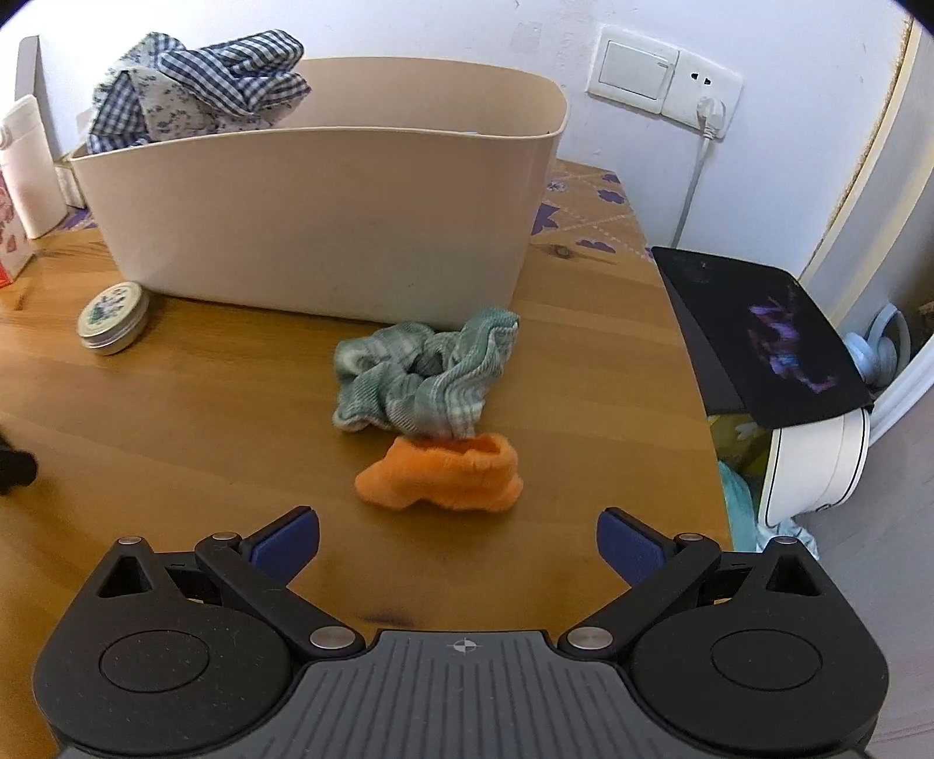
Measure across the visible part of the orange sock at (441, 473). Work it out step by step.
Actual size ≈ 6.2 cm
Endpoints: (359, 473), (518, 473)
Size in pixels = 518 − 359 = 159 px
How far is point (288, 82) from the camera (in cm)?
19.3
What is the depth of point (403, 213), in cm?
16.5
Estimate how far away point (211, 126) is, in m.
0.19
